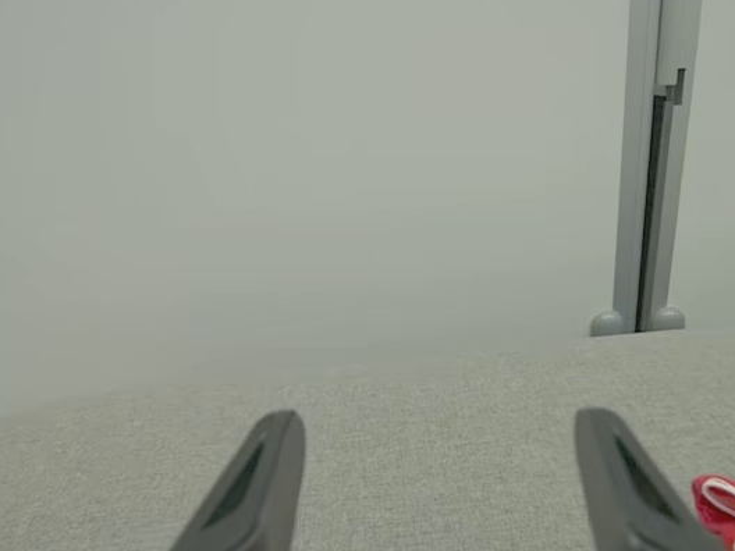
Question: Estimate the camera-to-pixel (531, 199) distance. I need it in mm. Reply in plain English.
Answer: From where the picture was taken, pixel (531, 199) is about 756 mm away.

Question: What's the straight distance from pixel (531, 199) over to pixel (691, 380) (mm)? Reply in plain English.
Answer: Taking depth into account, pixel (531, 199) and pixel (691, 380) are 400 mm apart.

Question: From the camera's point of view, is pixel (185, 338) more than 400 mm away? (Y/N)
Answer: Y.

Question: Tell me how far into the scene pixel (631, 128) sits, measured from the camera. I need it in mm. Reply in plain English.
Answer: Pixel (631, 128) lies at roughly 725 mm from the camera.

